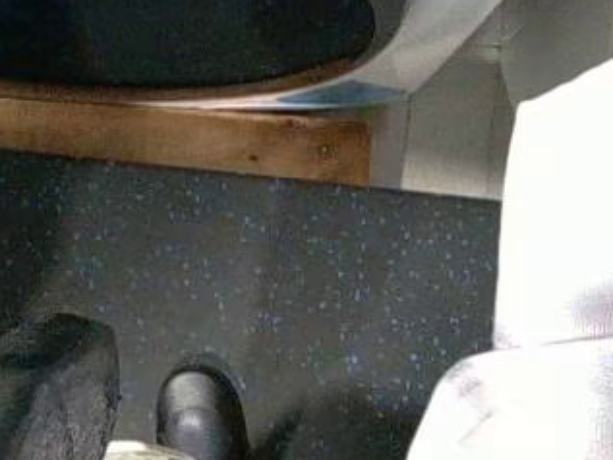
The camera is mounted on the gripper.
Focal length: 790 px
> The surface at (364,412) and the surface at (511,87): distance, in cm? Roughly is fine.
Around 35 centimeters, point to point.
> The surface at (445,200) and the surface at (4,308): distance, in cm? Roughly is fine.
Around 37 centimeters, point to point.
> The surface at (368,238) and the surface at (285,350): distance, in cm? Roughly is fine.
Around 11 centimeters, point to point.
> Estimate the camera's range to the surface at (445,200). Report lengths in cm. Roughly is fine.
The surface at (445,200) sits about 64 centimeters away.
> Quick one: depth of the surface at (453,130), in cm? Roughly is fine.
81 centimeters from the camera.
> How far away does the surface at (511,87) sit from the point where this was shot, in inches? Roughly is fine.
30 inches.
